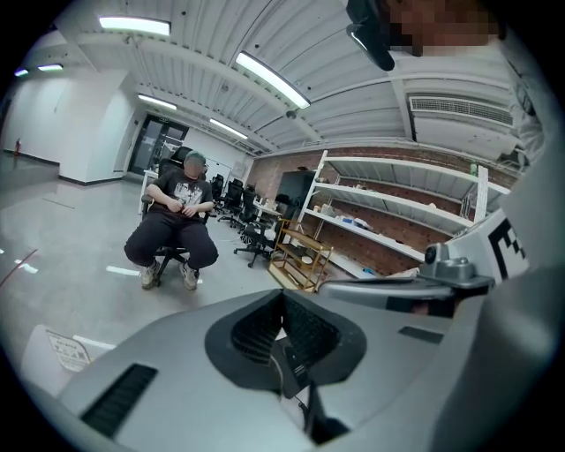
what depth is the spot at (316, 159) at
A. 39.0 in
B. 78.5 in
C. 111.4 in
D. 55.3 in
C
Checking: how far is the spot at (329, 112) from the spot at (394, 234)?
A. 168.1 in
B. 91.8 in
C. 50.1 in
B
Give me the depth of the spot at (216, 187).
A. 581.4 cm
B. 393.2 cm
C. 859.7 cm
B
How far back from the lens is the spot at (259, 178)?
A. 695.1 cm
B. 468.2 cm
B
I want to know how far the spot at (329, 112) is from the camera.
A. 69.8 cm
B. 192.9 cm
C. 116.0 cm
B
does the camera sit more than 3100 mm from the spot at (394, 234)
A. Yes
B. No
B
